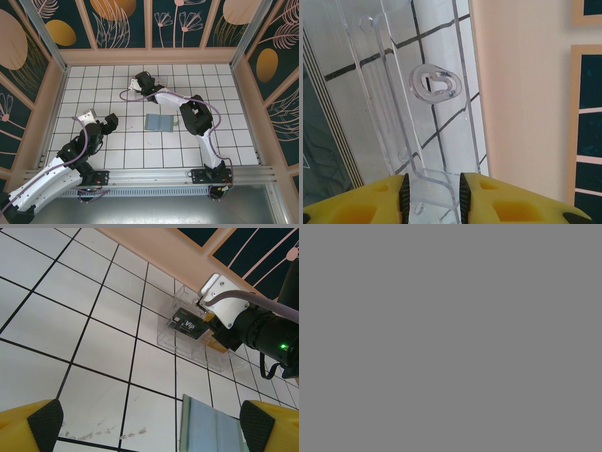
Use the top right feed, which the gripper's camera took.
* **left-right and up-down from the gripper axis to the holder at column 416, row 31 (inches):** left 0.5, then up 0.8
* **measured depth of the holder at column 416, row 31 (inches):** 8.9
